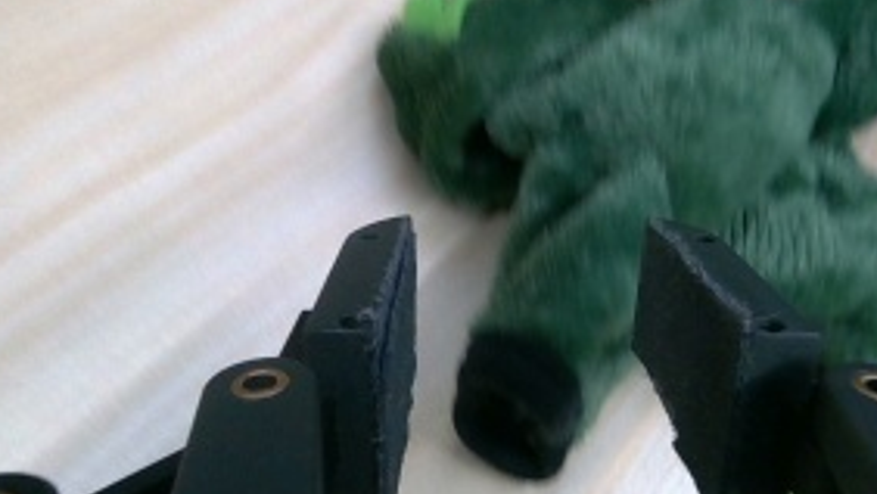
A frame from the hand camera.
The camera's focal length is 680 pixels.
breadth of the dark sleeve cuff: 0.026 metres
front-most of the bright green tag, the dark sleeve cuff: the dark sleeve cuff
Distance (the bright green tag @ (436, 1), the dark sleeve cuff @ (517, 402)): 0.147 metres
